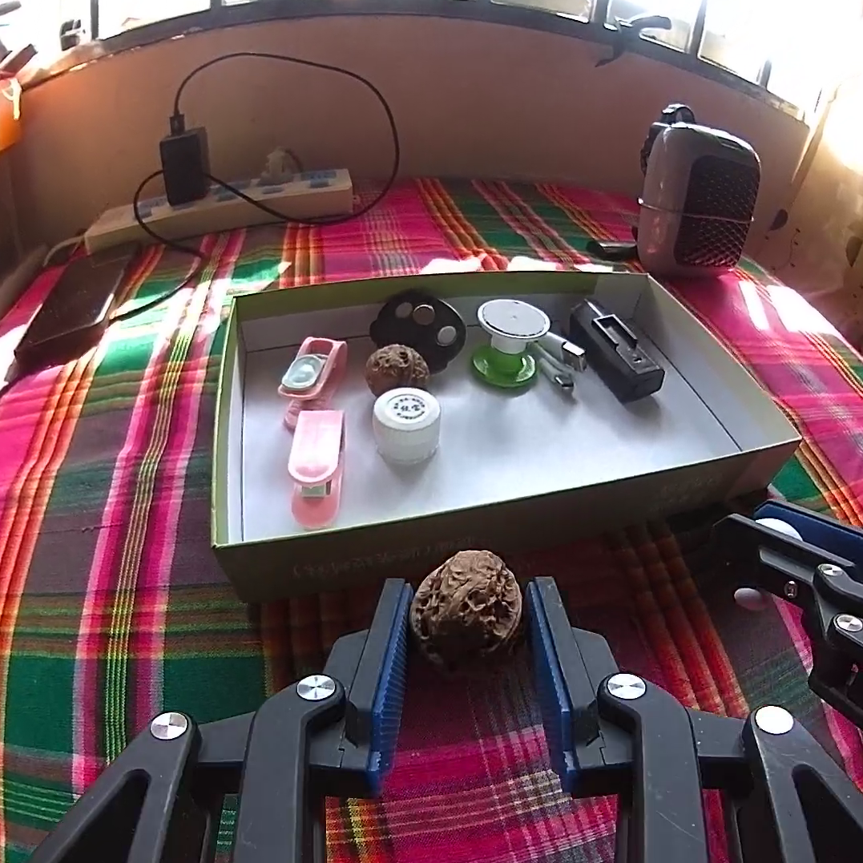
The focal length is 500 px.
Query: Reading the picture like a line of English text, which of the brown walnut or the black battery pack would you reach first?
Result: The brown walnut.
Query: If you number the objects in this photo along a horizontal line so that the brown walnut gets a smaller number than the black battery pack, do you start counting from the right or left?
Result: Left.
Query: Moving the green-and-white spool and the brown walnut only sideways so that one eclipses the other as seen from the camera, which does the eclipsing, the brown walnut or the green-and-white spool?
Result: The brown walnut.
